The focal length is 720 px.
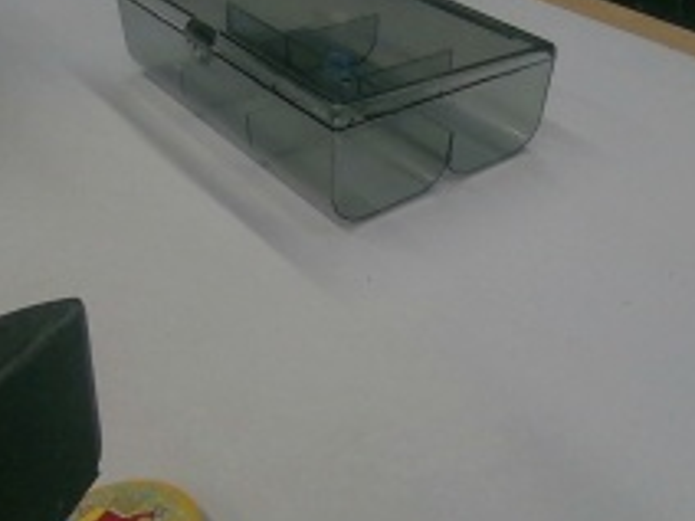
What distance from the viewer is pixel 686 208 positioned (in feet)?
0.99

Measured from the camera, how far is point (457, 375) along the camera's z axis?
0.22 meters

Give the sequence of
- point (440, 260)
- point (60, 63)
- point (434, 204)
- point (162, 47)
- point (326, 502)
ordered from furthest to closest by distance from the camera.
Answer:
point (60, 63) → point (162, 47) → point (434, 204) → point (440, 260) → point (326, 502)

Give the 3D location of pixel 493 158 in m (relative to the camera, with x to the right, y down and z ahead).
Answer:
(0.067, -0.046, 0.323)

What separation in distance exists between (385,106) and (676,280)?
0.416 feet

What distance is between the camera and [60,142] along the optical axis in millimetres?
325

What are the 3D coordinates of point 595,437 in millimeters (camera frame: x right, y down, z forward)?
(72, 51, 203)

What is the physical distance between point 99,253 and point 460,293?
0.13 metres

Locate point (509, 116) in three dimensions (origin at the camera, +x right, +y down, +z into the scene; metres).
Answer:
(0.073, -0.064, 0.317)

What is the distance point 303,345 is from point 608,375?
0.319ft

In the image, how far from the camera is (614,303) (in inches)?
9.89

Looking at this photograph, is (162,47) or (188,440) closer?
(188,440)

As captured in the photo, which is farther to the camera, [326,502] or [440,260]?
[440,260]

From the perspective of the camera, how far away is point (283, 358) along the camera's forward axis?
224 mm

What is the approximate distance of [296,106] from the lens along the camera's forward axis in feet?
0.86

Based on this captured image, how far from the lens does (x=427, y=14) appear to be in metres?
0.36

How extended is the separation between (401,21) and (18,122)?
0.20 meters

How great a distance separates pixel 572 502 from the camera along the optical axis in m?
0.19

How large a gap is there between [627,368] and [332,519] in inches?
4.30

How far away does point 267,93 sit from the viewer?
27.2 centimetres

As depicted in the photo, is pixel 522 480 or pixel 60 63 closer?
pixel 522 480

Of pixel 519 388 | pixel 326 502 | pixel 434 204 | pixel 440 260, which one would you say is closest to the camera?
pixel 326 502

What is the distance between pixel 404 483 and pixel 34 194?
0.640 feet
